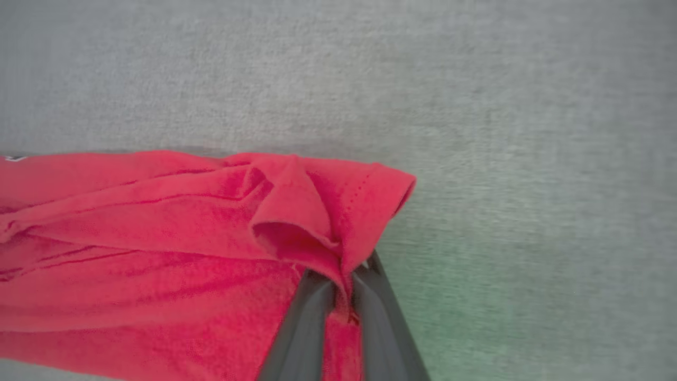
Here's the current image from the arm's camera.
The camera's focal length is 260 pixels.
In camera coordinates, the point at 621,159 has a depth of 104 millimetres.
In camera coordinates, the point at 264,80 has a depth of 135 millimetres.
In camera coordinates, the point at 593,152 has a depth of 106 millimetres.
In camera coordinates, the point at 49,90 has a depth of 165 millimetres.
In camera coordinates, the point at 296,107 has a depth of 130 millimetres.
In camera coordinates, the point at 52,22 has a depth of 178 millimetres.
